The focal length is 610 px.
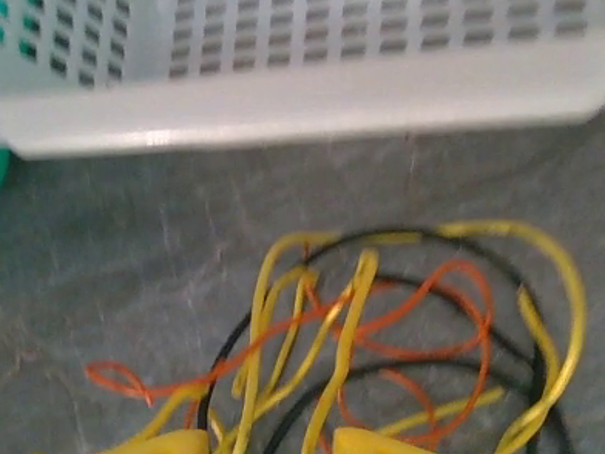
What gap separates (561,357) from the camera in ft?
0.67

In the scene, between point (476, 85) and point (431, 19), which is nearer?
point (476, 85)

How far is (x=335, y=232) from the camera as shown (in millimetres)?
235

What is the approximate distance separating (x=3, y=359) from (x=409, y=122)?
0.739ft

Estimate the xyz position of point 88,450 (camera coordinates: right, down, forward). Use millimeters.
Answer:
(-88, 92, 244)

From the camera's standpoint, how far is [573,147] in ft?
0.71

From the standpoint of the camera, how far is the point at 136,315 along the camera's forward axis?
0.25m

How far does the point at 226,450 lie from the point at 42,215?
14.0cm

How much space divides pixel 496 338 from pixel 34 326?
0.20 metres

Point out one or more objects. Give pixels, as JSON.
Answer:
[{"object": "cables", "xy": [388, 328]}]

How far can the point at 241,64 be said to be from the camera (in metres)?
0.26

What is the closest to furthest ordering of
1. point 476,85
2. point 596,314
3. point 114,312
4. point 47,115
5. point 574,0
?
point 476,85
point 47,115
point 596,314
point 574,0
point 114,312

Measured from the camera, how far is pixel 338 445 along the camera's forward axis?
8.5 cm

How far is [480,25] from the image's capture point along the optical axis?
9.07 inches

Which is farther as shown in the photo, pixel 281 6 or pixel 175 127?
pixel 281 6

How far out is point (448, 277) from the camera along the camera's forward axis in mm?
219

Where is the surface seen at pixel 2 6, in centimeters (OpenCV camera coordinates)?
(-10.9, -8.0, 21.3)

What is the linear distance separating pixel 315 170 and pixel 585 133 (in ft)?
0.32
